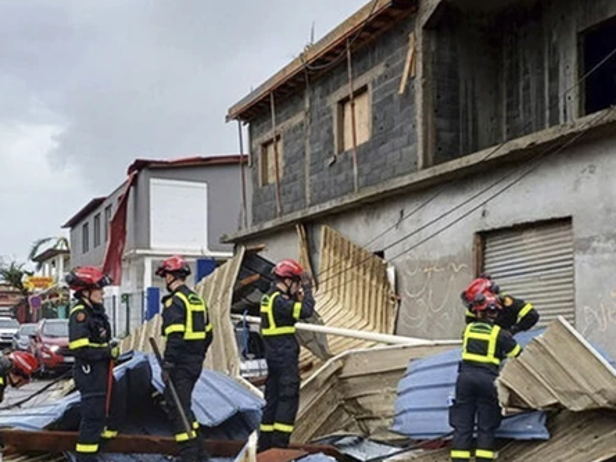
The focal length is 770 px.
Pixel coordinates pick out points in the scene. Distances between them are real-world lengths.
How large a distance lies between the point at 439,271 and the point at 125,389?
6.24m

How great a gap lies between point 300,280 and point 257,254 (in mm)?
4355

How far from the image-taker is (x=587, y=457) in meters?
5.84

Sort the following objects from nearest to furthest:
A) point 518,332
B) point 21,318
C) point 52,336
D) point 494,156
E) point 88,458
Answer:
1. point 88,458
2. point 518,332
3. point 494,156
4. point 52,336
5. point 21,318

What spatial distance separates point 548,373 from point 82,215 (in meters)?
36.5

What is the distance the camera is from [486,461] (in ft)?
19.7

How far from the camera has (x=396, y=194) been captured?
42.1 ft

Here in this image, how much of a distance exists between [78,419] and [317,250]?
8953 mm

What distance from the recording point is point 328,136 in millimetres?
15713

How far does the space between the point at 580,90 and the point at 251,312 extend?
6.11m

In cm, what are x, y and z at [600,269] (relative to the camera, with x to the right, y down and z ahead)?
(330, 44, 878)

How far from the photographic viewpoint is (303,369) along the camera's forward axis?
10659mm

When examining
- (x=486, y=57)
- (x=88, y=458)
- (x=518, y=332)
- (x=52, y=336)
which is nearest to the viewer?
(x=88, y=458)

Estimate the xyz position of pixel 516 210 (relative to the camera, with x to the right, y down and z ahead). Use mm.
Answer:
(2733, -274, 10158)

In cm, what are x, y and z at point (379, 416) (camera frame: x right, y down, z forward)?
(73, 189, 790)

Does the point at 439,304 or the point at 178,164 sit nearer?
the point at 439,304

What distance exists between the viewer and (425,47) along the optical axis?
12600 mm

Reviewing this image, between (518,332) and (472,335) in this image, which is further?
(518,332)

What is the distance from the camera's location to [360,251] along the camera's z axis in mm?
13255

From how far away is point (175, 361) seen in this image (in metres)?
6.36

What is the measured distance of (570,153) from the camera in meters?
9.26

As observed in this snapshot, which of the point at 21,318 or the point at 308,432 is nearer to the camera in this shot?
the point at 308,432

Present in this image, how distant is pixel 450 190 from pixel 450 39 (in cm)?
277
